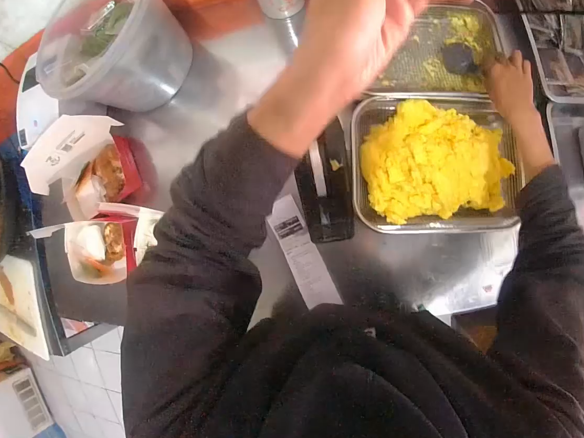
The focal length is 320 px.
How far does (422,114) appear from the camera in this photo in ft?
1.46

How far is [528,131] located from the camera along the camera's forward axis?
0.32 meters

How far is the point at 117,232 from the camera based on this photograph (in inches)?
22.19

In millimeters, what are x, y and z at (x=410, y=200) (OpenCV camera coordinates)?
(180, -28, 468)

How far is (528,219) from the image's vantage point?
31.7 centimetres

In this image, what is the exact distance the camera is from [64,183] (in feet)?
1.82

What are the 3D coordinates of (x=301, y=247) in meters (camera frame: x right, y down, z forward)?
(0.015, 0.048, 0.540)

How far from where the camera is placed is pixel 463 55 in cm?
46.5

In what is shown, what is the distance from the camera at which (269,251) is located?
24.95 inches

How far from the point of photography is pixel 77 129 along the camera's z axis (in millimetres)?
475

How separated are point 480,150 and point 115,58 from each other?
1.819 ft

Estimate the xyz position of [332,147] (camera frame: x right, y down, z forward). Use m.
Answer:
(0.055, -0.098, 0.429)

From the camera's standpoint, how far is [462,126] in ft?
1.46

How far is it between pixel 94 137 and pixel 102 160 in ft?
0.24
